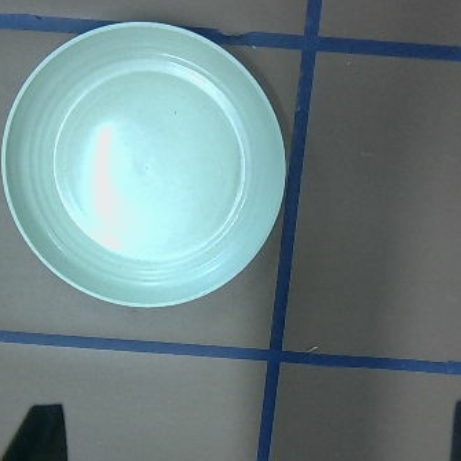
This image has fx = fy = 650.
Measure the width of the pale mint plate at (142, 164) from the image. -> 197 mm
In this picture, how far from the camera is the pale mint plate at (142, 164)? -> 466 mm
